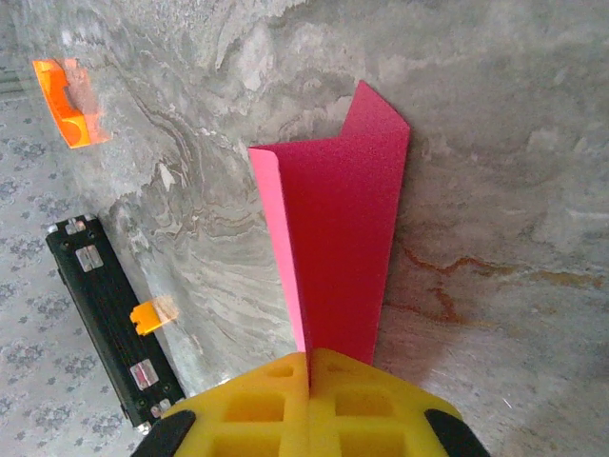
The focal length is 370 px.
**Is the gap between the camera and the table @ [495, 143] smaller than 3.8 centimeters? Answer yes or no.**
no

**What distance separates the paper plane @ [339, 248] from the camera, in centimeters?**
about 9.5 centimeters

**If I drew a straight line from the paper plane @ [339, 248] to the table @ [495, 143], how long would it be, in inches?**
about 1.7 inches

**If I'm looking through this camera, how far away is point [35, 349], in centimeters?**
about 62.8 centimeters

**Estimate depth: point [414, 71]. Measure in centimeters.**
about 8.3 centimeters

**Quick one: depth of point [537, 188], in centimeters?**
about 7.2 centimeters

